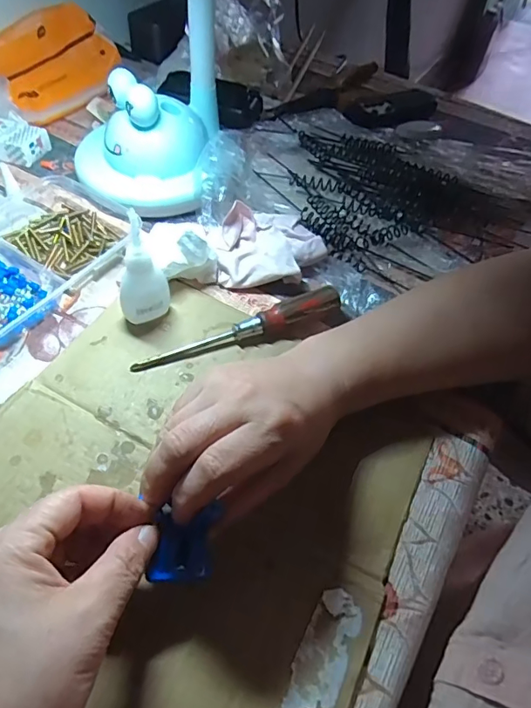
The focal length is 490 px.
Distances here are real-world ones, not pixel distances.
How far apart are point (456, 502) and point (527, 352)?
10.4cm

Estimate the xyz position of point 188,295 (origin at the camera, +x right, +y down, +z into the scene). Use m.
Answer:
(-0.060, -0.046, 0.375)

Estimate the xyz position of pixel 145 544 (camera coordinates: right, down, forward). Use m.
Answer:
(-0.057, 0.089, 0.230)

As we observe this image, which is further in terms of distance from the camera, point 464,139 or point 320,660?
point 464,139

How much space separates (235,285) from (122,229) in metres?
0.125

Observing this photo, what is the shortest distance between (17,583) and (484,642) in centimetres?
21.4

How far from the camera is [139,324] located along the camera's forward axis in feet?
1.156

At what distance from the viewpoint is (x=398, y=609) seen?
267 millimetres

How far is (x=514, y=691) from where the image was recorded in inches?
8.76

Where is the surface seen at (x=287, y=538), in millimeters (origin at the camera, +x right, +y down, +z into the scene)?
(11, 101, 274)

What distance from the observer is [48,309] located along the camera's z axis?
0.356 metres

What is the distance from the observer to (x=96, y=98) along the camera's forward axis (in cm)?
49.9

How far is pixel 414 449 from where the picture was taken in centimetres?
32.1

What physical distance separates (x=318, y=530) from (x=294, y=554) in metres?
0.019

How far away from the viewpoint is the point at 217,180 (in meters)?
0.409

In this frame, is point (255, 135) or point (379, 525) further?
point (255, 135)

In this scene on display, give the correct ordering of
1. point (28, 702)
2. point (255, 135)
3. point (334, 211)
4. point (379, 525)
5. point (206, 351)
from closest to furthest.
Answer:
point (28, 702) < point (379, 525) < point (206, 351) < point (334, 211) < point (255, 135)

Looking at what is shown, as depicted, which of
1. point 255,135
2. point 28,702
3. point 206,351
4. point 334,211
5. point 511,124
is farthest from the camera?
point 511,124

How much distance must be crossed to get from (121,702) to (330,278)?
298 mm

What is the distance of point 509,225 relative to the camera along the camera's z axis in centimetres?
46.2

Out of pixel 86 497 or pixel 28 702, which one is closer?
pixel 28 702

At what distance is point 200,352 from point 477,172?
1.187ft

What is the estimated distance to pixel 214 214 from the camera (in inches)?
16.47
